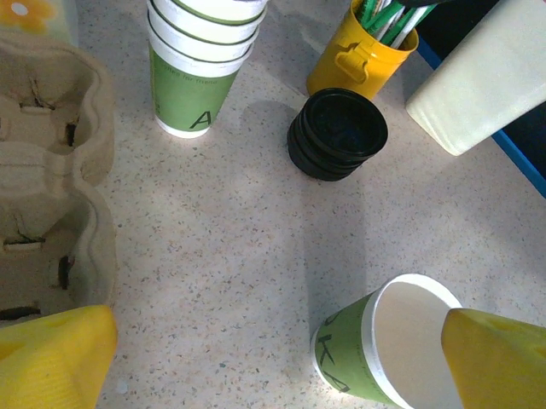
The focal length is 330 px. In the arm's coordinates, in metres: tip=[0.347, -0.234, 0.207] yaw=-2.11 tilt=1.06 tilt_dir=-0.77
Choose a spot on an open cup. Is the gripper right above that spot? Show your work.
Open cup: pixel (383, 341)
Where the gripper would land: (182, 371)
Offset right in the image: about 0.107 m
Offset up in the image: about 0.015 m
Image right, in the arm's axes = (cos(yaw), sin(yaw)) = (cos(-2.11), sin(-2.11)) = (-0.513, -0.858)
Image up, in the arm's axes = (-sin(yaw), cos(yaw)) = (0.858, -0.513)
Move = offset right * image right + offset up * image up = 0.107 * (-0.513, -0.858) + 0.015 * (0.858, -0.513) = (-0.042, -0.100) m
New position = tip + move = (0.347, -0.234) + (-0.042, -0.100) = (0.305, -0.334) m
Distance to move = sqrt((-0.042)^2 + (-0.100)^2) = 0.108 m
Lined up (within 0.02 m)? 0.108 >= 0.02, so no
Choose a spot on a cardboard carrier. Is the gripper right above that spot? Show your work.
Cardboard carrier: pixel (42, 196)
Where the gripper would land: (182, 371)
Offset right in the image: about -0.106 m
Offset up in the image: about 0.084 m
Image right, in the arm's axes = (cos(yaw), sin(yaw)) = (cos(-2.11), sin(-2.11)) = (-0.513, -0.858)
Image up, in the arm's axes = (-sin(yaw), cos(yaw)) = (0.858, -0.513)
Move = offset right * image right + offset up * image up = -0.106 * (-0.513, -0.858) + 0.084 * (0.858, -0.513) = (0.126, 0.048) m
New position = tip + move = (0.347, -0.234) + (0.126, 0.048) = (0.473, -0.186) m
Distance to move = sqrt(0.126^2 + 0.048^2) = 0.135 m
Lined up (within 0.02 m)? 0.135 >= 0.02, so no
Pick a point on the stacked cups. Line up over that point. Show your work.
Stacked cups: pixel (200, 69)
Where the gripper would land: (182, 371)
Offset right in the image: about -0.032 m (measured in the arm's xy plane; from this camera angle, the point appears right of the landing spot)
Offset up in the image: about 0.195 m
Image right, in the arm's axes = (cos(yaw), sin(yaw)) = (cos(-2.11), sin(-2.11)) = (-0.513, -0.858)
Image up, in the arm's axes = (-sin(yaw), cos(yaw)) = (0.858, -0.513)
Move = offset right * image right + offset up * image up = -0.032 * (-0.513, -0.858) + 0.195 * (0.858, -0.513) = (0.184, -0.073) m
New position = tip + move = (0.347, -0.234) + (0.184, -0.073) = (0.531, -0.307) m
Distance to move = sqrt(0.184^2 + (-0.073)^2) = 0.198 m
Lined up before the move (within 0.02 m)? 0.198 >= 0.02, so no
